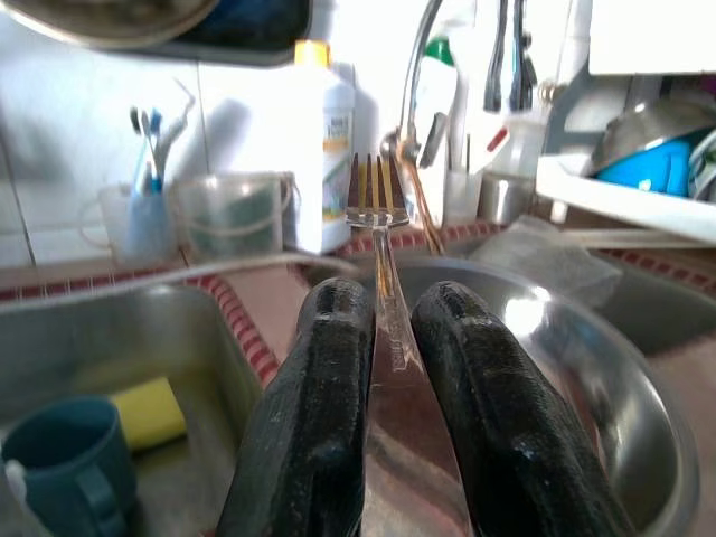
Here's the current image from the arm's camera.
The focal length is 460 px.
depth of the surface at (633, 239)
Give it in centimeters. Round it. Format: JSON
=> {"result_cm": 58}
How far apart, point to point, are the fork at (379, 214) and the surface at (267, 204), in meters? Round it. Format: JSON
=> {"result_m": 0.33}
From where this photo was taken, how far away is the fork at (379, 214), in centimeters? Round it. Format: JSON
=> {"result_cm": 16}
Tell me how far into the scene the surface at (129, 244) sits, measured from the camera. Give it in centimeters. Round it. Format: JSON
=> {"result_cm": 46}
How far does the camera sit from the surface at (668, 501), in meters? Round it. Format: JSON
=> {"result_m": 0.13}
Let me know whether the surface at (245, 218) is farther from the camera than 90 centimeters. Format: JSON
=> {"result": false}
